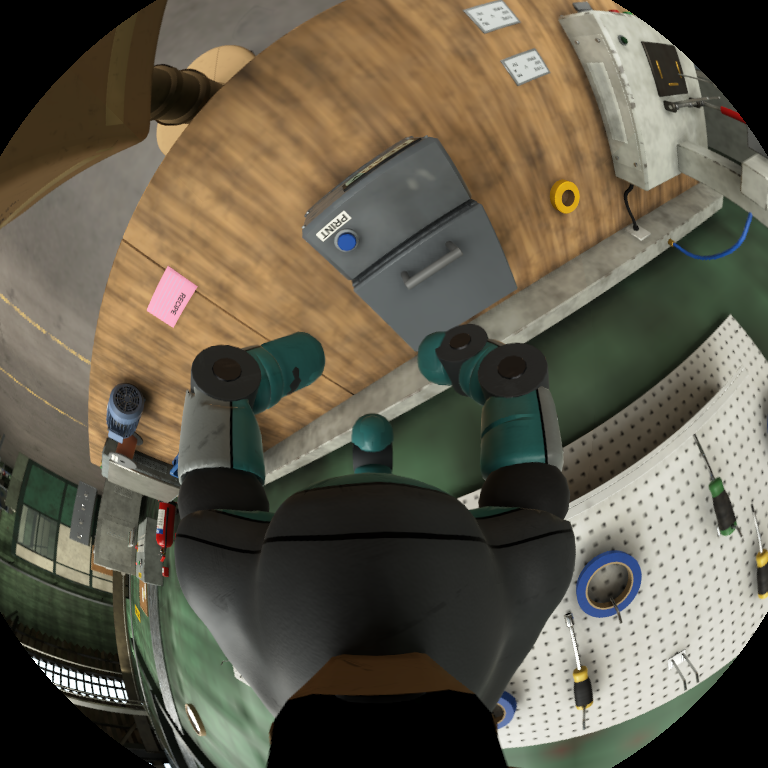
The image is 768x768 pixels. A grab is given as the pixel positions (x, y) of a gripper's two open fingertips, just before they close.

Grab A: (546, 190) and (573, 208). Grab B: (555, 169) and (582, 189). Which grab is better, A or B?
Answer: A

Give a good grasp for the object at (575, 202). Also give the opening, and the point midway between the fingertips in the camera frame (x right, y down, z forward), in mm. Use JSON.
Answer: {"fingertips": [[556, 214], [568, 176]], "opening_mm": 90, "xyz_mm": [354, -374, 357]}

